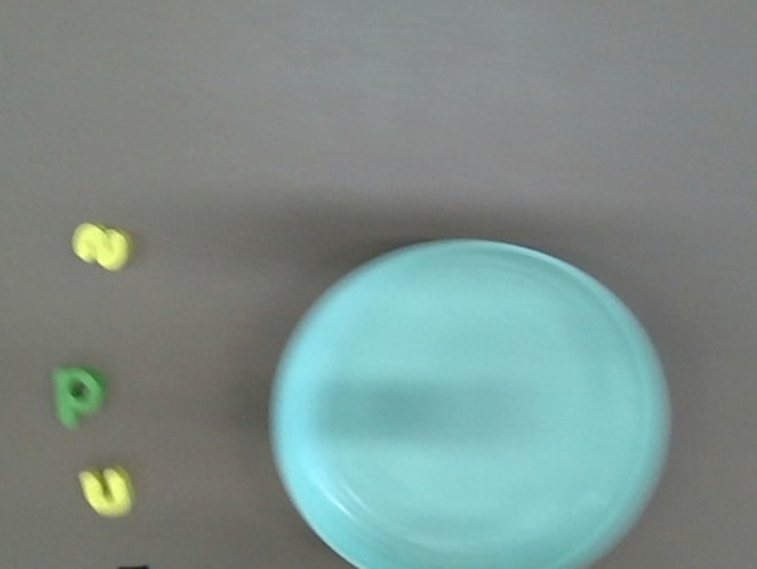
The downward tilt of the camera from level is 79 deg.
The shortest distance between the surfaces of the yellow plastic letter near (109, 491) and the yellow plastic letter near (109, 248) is 4.4 inches.
